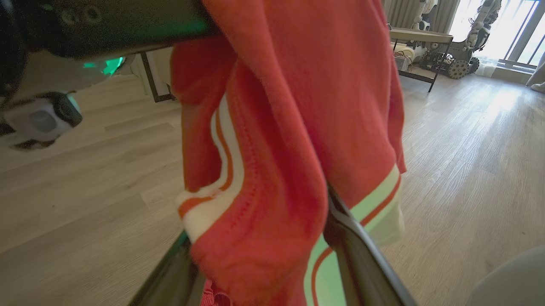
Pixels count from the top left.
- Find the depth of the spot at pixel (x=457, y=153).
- That's 105.4 cm.
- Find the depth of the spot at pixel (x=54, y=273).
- That's 53.3 cm.
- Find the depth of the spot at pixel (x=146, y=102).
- That's 150.9 cm.
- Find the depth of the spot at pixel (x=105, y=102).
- That's 149.2 cm.
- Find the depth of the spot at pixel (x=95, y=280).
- That's 52.4 cm.
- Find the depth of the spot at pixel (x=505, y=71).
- That's 236.6 cm.
